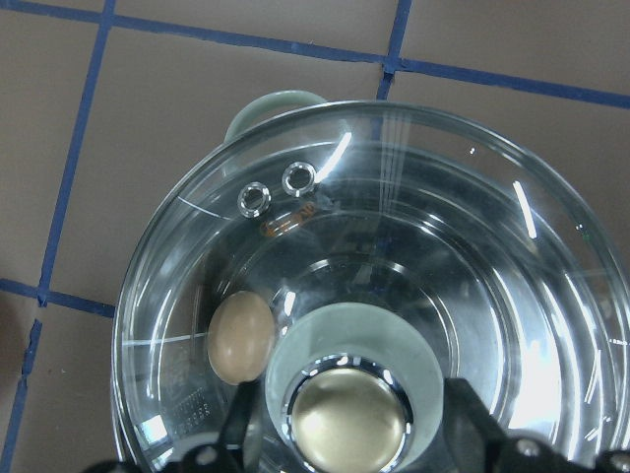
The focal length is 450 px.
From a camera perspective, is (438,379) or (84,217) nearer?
(438,379)

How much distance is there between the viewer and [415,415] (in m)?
0.157

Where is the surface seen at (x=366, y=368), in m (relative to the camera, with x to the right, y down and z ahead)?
(0.015, 0.046, 0.154)

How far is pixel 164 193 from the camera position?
37.0 cm

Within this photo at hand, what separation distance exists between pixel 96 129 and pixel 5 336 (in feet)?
0.622

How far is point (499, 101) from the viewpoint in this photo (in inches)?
13.52

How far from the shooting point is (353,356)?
0.519 ft

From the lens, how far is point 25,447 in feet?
1.219

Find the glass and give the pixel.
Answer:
[394,236]

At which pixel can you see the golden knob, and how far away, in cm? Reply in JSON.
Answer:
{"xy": [347, 420], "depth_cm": 15.1}

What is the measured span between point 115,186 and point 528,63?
1.113 feet

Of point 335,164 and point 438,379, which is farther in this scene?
point 335,164

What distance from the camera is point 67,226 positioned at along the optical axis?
0.378 m

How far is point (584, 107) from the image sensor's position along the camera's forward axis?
0.336 m

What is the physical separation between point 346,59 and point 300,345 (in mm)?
260

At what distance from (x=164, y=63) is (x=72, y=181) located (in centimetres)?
12.5

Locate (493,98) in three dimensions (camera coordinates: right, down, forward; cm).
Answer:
(13.1, -10.2, 34.4)

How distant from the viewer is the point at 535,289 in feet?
0.697

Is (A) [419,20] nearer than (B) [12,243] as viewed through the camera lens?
Yes
